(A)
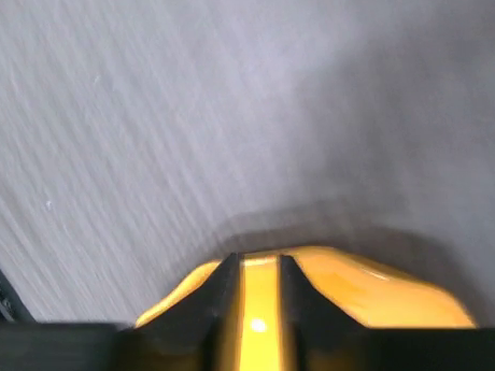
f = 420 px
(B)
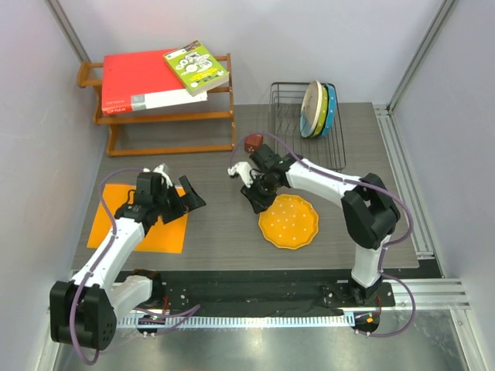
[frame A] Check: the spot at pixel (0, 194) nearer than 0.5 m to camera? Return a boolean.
True
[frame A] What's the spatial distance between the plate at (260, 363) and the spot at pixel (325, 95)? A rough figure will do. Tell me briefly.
Best guess: 0.14 m.
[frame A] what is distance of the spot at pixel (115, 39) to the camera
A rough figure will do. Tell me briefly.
Its depth is about 0.18 m.
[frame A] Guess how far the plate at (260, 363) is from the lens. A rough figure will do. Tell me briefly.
It's roughly 0.21 m from the lens.
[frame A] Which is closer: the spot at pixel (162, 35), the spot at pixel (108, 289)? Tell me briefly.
It's the spot at pixel (162, 35).
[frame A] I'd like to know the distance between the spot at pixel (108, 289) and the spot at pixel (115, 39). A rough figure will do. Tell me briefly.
It's about 0.13 m.
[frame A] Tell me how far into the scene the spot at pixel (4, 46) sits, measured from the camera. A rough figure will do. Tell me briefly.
The spot at pixel (4, 46) sits about 0.20 m away.
